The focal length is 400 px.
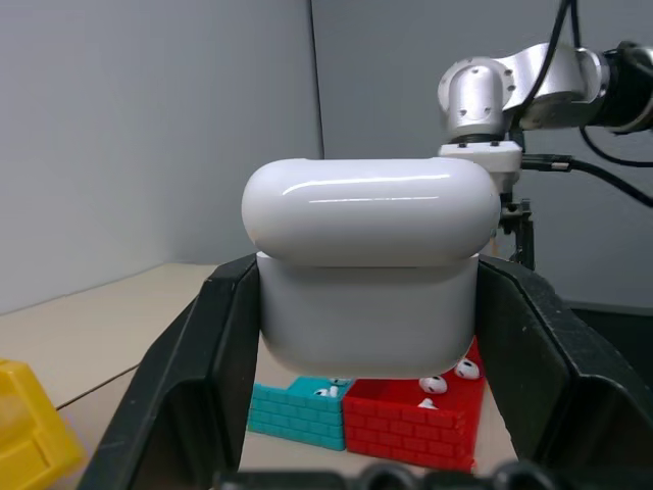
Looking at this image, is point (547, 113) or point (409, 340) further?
point (547, 113)

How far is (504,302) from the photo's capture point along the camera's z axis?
3.11 inches

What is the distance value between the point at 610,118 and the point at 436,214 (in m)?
0.347

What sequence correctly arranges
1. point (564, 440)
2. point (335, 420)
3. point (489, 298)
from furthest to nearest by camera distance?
point (335, 420)
point (489, 298)
point (564, 440)

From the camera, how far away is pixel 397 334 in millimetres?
89

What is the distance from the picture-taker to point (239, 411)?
0.237 feet

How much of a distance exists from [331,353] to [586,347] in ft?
0.165

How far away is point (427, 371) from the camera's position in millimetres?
90

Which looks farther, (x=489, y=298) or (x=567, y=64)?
(x=567, y=64)

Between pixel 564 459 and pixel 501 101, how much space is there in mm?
290

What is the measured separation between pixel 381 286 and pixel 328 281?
0.038ft

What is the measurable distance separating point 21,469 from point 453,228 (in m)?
0.228

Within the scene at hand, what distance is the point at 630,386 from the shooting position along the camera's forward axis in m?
0.057

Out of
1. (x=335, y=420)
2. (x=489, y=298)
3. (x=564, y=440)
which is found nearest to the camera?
(x=564, y=440)

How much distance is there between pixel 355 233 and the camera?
0.077 m

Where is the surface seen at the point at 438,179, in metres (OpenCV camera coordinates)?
(0.021, -0.013, 0.075)

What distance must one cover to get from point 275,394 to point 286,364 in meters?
0.172

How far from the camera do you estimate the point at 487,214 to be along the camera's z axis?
7.5cm

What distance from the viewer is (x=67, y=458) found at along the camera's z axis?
19.9cm

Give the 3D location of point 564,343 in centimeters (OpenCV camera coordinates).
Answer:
(3.7, 1.5, 6.2)

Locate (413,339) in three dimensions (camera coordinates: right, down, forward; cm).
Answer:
(1.9, 2.0, 8.9)

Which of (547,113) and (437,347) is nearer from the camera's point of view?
(437,347)

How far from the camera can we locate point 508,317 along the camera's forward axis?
76 millimetres
